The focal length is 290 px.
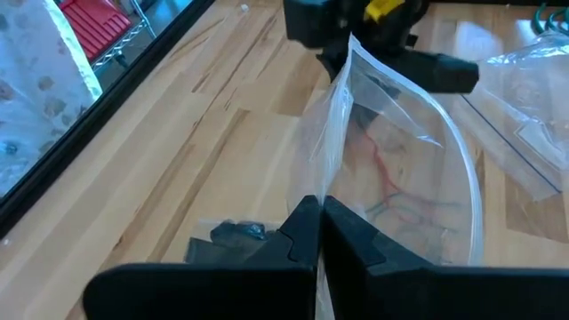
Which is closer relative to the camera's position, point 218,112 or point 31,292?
point 31,292

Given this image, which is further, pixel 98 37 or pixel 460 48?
pixel 98 37

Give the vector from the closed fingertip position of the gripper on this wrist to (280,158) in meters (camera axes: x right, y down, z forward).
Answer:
(-0.018, -0.023, 0.217)

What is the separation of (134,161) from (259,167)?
162 millimetres

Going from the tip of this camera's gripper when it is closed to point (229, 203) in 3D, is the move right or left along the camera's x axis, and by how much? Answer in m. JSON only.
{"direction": "left", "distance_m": 0.071}

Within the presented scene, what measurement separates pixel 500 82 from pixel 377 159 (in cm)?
18.5

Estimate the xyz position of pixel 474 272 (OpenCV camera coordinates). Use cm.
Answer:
(2.3, 1.3, 3.5)

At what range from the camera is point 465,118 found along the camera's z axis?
12.46 inches

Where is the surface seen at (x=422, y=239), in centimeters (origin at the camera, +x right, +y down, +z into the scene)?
(11.8, 6.7, 24.9)

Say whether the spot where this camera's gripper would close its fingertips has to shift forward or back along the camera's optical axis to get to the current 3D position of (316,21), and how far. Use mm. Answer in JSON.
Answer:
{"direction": "forward", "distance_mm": 95}

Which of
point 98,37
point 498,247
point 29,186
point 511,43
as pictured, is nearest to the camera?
point 498,247

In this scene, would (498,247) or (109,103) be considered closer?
(498,247)

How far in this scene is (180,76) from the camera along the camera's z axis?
43.9 centimetres

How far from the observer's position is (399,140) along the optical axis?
0.311 metres

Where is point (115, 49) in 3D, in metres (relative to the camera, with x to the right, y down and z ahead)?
(-0.857, -0.562, 1.420)

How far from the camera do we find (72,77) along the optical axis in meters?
1.124

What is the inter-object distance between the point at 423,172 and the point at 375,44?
0.443 feet

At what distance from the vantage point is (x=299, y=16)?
8.41 inches

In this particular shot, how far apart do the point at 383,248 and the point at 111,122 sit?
1.442ft

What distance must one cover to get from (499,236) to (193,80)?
41.6 centimetres

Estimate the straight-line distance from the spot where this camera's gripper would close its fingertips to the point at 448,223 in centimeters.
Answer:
19.9

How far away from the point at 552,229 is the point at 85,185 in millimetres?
482

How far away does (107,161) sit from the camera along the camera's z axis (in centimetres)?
36.4

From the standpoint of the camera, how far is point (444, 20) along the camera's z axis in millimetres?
423

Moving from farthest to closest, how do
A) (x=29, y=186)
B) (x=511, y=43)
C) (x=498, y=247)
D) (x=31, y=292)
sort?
(x=511, y=43), (x=29, y=186), (x=31, y=292), (x=498, y=247)

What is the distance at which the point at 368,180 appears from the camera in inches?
11.43

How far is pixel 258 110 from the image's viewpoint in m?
0.375
